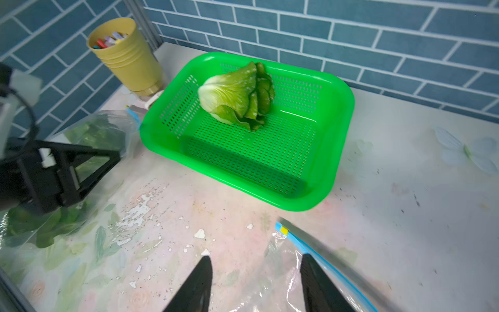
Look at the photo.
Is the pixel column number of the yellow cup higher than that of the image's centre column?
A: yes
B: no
B: no
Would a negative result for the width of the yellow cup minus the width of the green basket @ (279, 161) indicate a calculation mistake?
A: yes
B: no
B: no
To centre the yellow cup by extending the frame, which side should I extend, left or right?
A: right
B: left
B: left
